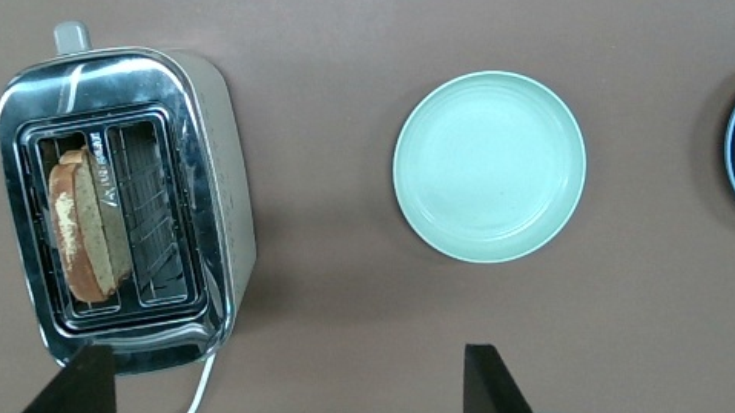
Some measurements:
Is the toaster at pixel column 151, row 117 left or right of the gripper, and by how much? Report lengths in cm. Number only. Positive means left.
12.0
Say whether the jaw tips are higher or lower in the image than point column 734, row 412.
higher
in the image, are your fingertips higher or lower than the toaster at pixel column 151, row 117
lower
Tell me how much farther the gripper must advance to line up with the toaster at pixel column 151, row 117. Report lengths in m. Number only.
0.274
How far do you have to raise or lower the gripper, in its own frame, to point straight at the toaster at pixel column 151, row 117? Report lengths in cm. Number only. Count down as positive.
-4.9
